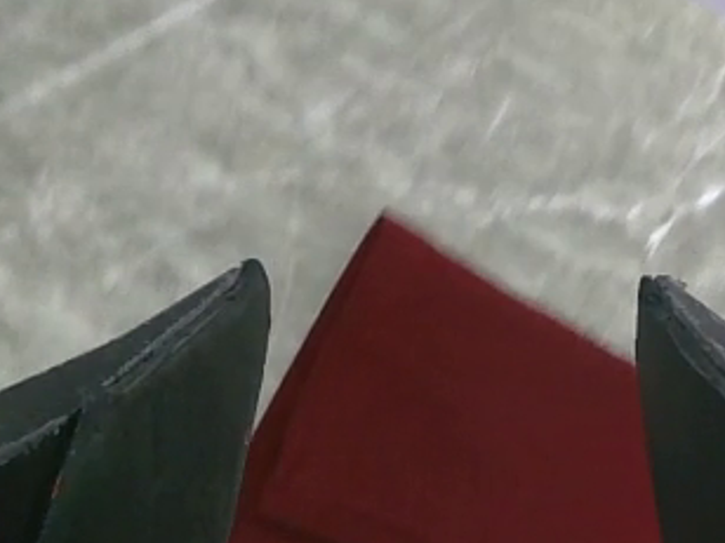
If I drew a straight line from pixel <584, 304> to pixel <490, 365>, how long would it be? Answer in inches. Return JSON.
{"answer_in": 2.3}
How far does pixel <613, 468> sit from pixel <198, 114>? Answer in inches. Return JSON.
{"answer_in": 8.7}
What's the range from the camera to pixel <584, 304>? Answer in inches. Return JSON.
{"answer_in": 15.8}
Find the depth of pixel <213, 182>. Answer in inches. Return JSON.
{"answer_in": 14.4}
